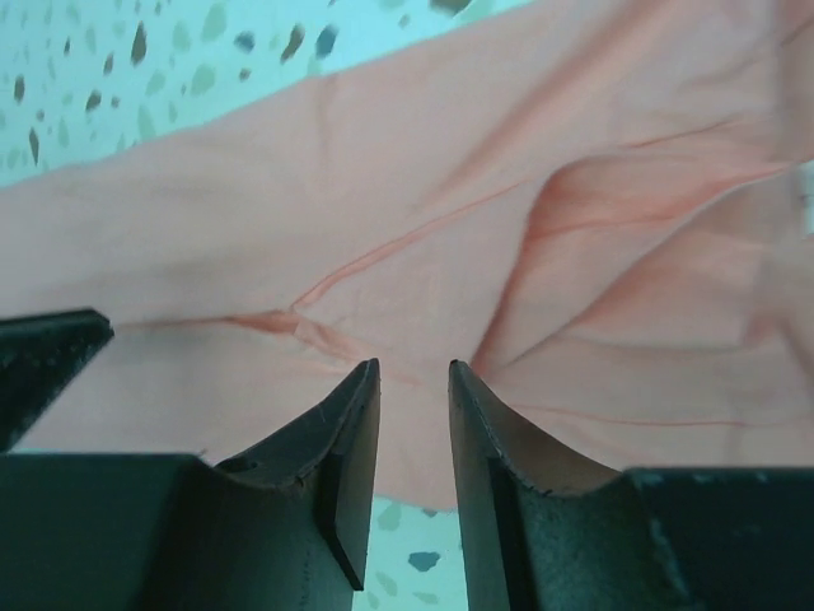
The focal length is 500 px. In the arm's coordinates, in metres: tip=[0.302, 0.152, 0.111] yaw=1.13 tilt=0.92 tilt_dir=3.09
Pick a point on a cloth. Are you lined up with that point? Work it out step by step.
Cloth: at (543, 196)
Spot straight below the gripper: (494, 346)
Error right in the image ≈ 0.024 m
Error up in the image ≈ 0.061 m
Image right, in the arm's axes = (cos(yaw), sin(yaw)) = (cos(1.13), sin(1.13)) = (0.427, 0.904)
Image up, in the arm's axes = (-sin(yaw), cos(yaw)) = (-0.904, 0.427)
Move = error right × image right + error up × image up = 0.024 × (0.427, 0.904) + 0.061 × (-0.904, 0.427) = (-0.045, 0.048) m
Target = tip + move = (0.302, 0.152) + (-0.045, 0.048) = (0.257, 0.200) m
Length of the move = √((-0.045)² + 0.048²) = 0.066 m
Lined up (within 0.02 m)? 0.066 ≥ 0.02, so no
